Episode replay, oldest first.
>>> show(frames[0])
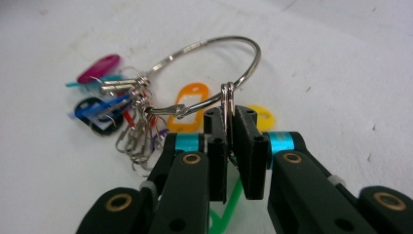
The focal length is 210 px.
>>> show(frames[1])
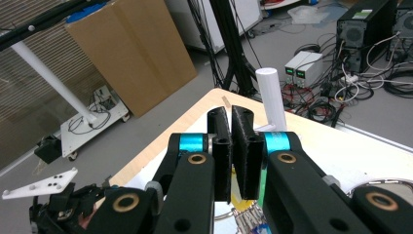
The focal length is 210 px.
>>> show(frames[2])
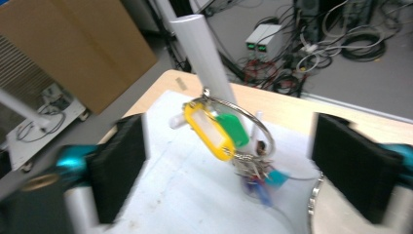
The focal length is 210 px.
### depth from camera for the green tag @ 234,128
15.1cm.

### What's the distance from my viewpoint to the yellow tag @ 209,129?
14.4cm.

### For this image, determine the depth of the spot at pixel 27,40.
126.1cm.

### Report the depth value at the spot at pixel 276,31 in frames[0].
16.9cm.

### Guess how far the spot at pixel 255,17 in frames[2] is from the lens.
184.3cm.

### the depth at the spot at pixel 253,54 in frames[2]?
144.4cm.

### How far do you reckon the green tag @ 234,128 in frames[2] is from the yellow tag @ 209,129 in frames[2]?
1.9cm.

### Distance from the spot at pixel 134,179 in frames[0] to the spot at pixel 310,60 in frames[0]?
14.5cm.

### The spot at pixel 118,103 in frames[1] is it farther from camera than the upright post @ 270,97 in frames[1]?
Yes.

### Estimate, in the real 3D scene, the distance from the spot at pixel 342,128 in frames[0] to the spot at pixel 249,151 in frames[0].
7.9cm.

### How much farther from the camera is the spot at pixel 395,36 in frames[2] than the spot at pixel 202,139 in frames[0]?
109.9cm.

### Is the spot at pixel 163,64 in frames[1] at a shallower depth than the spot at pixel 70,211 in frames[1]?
No.

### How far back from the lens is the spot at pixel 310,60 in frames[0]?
15.0cm.

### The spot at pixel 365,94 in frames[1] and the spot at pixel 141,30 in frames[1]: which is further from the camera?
The spot at pixel 141,30 in frames[1].

